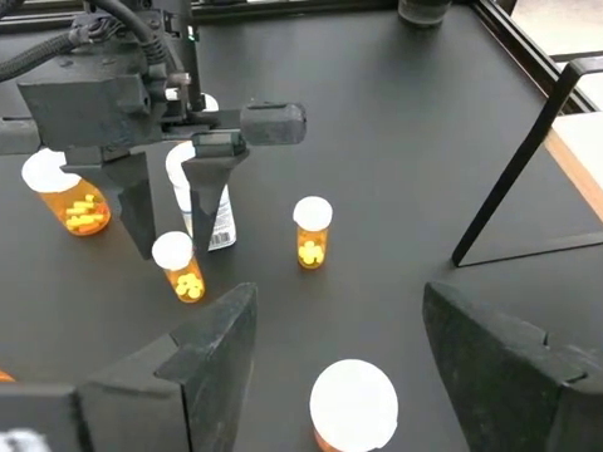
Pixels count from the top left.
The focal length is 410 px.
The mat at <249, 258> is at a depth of 33.7 centimetres.
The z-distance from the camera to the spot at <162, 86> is 19.1 centimetres.
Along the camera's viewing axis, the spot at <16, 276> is 32.3 centimetres out.
